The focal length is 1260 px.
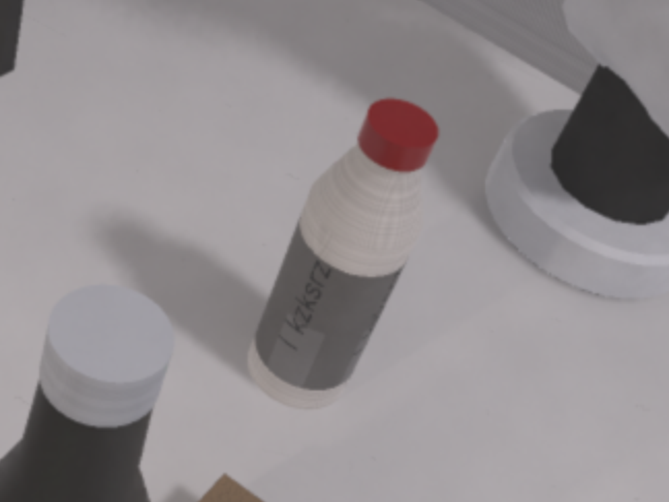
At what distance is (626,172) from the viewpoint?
0.687 metres

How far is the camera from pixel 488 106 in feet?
2.672

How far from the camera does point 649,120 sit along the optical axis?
665 millimetres

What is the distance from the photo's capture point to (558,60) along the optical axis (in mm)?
1890

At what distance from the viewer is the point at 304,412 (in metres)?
0.595

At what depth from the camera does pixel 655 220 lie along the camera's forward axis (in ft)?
2.350

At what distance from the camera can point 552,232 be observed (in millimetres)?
697
